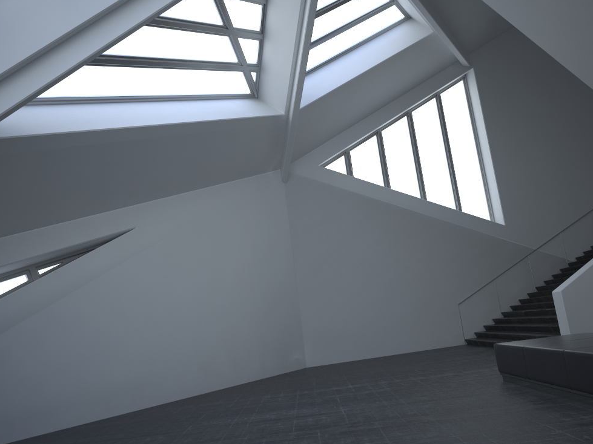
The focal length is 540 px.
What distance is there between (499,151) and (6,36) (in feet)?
52.7

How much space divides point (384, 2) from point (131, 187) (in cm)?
994

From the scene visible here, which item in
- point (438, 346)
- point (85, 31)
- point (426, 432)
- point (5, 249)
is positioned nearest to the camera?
point (426, 432)

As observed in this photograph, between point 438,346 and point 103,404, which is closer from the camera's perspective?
point 103,404

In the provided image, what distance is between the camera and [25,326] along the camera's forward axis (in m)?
8.78

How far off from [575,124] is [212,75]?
14.3 meters

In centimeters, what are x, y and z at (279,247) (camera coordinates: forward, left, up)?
(1566, 50, -73)

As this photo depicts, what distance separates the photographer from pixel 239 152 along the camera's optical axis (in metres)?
14.0

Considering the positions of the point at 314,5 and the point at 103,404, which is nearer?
the point at 103,404

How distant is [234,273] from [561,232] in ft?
39.7

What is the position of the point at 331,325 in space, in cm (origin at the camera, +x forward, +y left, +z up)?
(1602, -103, -308)

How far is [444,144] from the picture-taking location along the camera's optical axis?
752 inches

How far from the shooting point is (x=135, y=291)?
1086cm

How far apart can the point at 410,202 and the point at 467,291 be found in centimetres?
341

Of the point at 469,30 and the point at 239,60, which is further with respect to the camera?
the point at 469,30

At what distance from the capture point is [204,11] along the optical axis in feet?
38.3

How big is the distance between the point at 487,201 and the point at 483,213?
476 mm

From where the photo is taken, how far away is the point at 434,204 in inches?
702

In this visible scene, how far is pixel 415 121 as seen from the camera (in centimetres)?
1906

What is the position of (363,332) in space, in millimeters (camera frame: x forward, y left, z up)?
(16240, -2029, -3336)

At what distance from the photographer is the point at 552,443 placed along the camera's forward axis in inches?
178

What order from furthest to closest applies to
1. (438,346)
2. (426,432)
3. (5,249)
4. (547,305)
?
1. (438,346)
2. (547,305)
3. (5,249)
4. (426,432)

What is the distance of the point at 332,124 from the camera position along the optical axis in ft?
55.4
